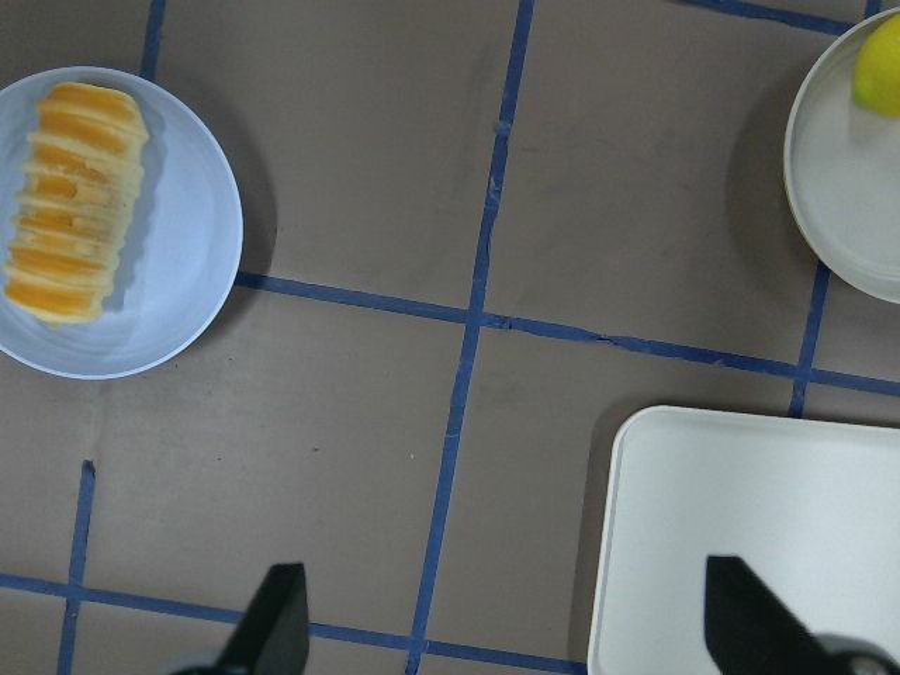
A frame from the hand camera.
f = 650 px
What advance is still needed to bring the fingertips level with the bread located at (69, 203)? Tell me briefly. The bread located at (69, 203) is 248 mm ahead.
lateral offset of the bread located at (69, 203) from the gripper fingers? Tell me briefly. Probably 245 mm left.
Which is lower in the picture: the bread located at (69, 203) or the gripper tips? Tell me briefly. The gripper tips are lower in the picture.
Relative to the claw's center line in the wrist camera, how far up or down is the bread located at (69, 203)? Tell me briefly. Go 112 mm up.
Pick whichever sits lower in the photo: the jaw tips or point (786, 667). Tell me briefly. In the photo, point (786, 667) appears lower than the jaw tips.
